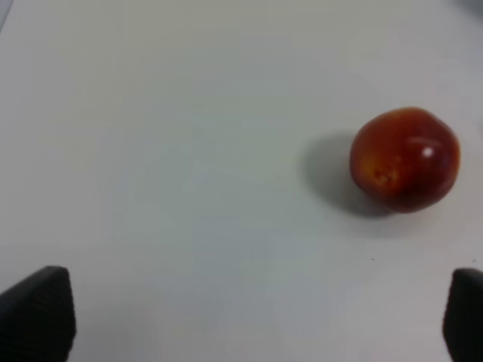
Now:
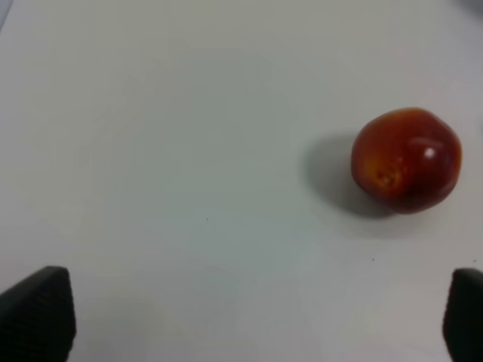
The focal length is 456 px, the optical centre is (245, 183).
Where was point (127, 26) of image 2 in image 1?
[126, 29]
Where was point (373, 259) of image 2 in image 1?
[372, 259]
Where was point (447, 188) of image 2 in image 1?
[446, 187]
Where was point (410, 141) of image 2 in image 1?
[408, 140]
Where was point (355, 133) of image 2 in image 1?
[353, 133]
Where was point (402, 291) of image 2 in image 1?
[401, 290]
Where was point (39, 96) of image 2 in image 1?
[39, 98]
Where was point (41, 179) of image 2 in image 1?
[41, 180]
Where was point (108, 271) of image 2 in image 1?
[107, 272]
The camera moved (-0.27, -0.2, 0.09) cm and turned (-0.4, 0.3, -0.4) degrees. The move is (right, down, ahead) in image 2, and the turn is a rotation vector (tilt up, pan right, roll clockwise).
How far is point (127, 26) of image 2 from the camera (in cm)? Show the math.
In image 1: (126, 29)
Lens distortion: small
Corrected for the turn = (126, 29) rotated by (0.4, -0.3, 0.4) degrees = (124, 24)
Disparity in x = 124 - 127 = -3 px, too small to triangulate
Depth ≈ 45.7 cm
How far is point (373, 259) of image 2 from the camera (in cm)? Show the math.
In image 1: (372, 259)
Lens distortion: small
Corrected for the turn = (372, 259) rotated by (0.4, -0.3, 0.4) degrees = (369, 256)
Disparity in x = 369 - 373 = -4 px, too small to triangulate
Depth ≈ 34.2 cm
